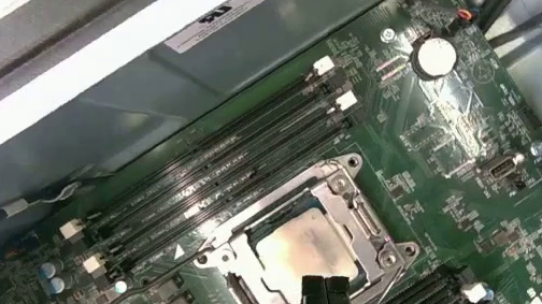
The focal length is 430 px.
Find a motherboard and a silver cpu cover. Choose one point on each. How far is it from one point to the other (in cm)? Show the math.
Motherboard: at (389, 163), depth ≈ 22.5 cm
Silver cpu cover: at (315, 226), depth ≈ 21.6 cm
Difference across the image ≈ 5.0 cm
Depth difference = 22.5 - 21.6 = 0.9 cm
Distance = √(difference across the image² + depth difference²) = √(5.0² + 0.9²) = 5.1 cm
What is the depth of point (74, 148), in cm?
15.9
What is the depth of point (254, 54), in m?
0.178
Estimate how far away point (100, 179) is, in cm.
22.1
